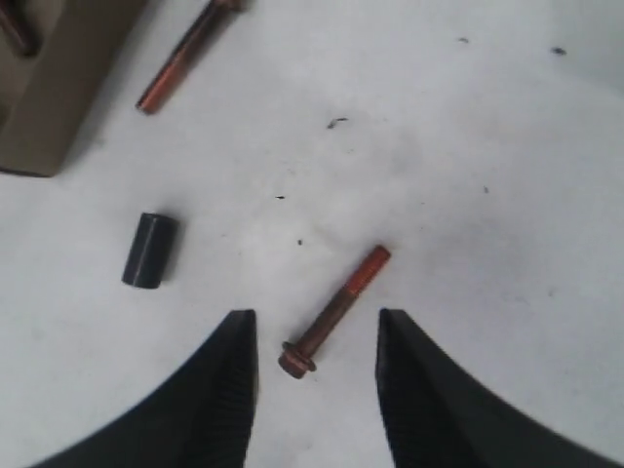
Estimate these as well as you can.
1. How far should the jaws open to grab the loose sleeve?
Approximately 1.8 centimetres.
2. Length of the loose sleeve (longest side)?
It comes to about 3.4 centimetres.
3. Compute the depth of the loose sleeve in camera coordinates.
It's roughly 21.9 centimetres from the lens.
